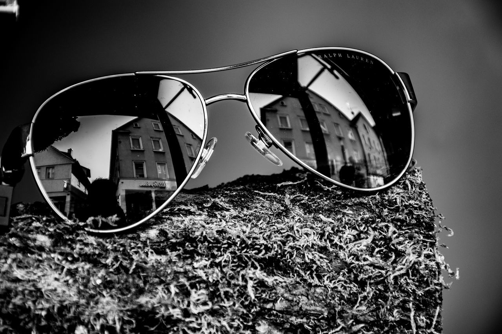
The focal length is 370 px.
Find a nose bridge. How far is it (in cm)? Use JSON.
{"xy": [225, 98], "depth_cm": 12.8}
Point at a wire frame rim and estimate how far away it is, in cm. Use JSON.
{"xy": [306, 165], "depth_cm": 11.9}
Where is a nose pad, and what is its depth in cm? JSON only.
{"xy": [204, 156], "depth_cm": 12.4}
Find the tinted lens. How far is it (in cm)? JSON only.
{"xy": [116, 147], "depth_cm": 11.0}
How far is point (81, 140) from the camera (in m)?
0.109
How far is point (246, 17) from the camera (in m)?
0.144
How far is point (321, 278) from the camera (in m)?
0.094
